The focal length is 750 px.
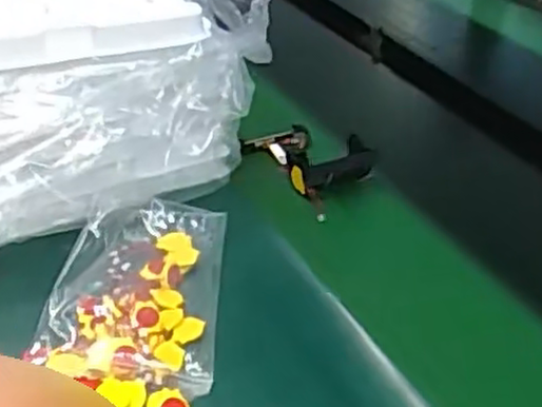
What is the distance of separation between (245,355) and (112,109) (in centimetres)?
20.7

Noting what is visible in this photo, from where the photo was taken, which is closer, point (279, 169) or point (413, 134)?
point (279, 169)

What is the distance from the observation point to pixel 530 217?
0.664m

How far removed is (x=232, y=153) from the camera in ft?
2.184

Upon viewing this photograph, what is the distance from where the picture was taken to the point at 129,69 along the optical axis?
54.0cm

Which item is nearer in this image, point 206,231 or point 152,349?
point 152,349

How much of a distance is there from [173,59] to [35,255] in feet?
0.602

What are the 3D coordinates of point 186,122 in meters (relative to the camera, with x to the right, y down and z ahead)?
(-0.067, -0.065, 0.598)

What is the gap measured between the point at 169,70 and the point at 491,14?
0.714 meters

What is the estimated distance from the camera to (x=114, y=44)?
0.534 meters

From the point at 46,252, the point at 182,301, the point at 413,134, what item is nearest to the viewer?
the point at 182,301

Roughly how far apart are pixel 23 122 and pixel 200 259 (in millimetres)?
159

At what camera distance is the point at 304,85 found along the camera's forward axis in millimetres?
852

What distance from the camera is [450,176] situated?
27.88 inches

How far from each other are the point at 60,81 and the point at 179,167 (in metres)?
0.131

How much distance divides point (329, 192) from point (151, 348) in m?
0.229

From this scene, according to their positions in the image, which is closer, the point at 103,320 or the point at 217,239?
the point at 103,320

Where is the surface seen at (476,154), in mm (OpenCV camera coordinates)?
(207, -49, 740)

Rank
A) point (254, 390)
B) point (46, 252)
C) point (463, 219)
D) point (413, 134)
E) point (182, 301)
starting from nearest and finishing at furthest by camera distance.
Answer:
1. point (254, 390)
2. point (182, 301)
3. point (46, 252)
4. point (463, 219)
5. point (413, 134)

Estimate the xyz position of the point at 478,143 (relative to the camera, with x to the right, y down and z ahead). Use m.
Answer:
(0.214, -0.062, 0.757)

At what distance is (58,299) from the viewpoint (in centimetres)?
50.5

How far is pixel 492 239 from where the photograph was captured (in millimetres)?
650

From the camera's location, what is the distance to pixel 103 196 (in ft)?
1.993
